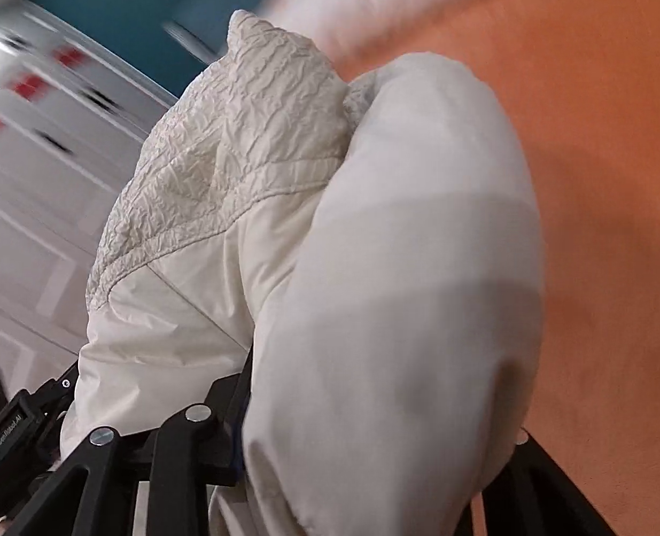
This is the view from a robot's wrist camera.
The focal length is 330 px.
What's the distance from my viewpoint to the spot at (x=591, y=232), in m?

approximately 0.168 m

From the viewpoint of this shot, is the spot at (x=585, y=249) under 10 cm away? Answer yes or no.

no

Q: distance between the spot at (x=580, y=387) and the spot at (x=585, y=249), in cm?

approximately 8.9 cm

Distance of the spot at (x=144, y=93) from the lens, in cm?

approximately 153.5 cm

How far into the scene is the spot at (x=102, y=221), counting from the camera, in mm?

approximately 1134 mm

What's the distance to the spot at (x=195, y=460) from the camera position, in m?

approximately 0.057 m

